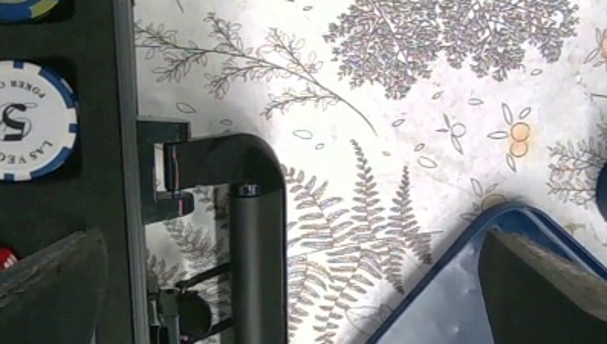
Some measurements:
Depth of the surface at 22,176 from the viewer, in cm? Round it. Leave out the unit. 22
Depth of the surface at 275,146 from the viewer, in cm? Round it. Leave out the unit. 29
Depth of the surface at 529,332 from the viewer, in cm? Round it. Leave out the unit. 12
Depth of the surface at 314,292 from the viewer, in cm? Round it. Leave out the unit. 30
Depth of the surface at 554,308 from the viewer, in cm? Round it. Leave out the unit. 11
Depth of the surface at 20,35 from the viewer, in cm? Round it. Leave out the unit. 21
